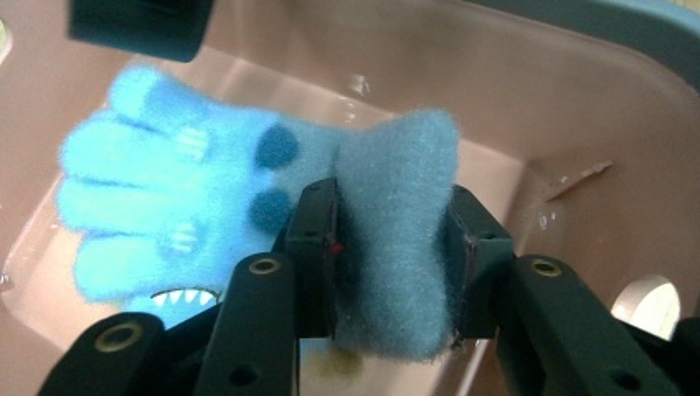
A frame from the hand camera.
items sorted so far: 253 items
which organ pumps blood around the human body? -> the heart
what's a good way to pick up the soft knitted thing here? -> pinch a fold of the fabric firmly and lift it straight up, since it's soft and won't break.
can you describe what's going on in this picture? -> a black gripper has its jaws around the cuff of a fuzzy blue glove. the glove is lying in a pinkish-brown plastic bin, with its fingers pointing to the left.
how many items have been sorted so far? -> 253 items
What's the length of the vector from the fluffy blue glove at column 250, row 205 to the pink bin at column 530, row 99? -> About 101 mm.
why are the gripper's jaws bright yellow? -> they aren't, they're black
